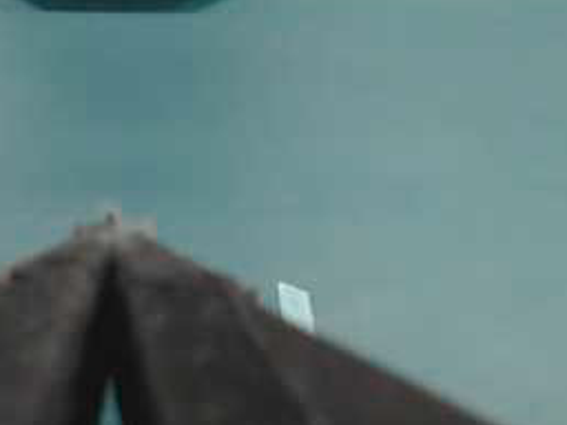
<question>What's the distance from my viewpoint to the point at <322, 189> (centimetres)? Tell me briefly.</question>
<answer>Approximately 63.1 cm.</answer>
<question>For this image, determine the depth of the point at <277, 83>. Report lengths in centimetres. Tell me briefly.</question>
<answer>Estimated at 69.9 cm.</answer>
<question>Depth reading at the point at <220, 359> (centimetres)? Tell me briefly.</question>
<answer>The point at <220, 359> sits about 8.4 cm away.</answer>
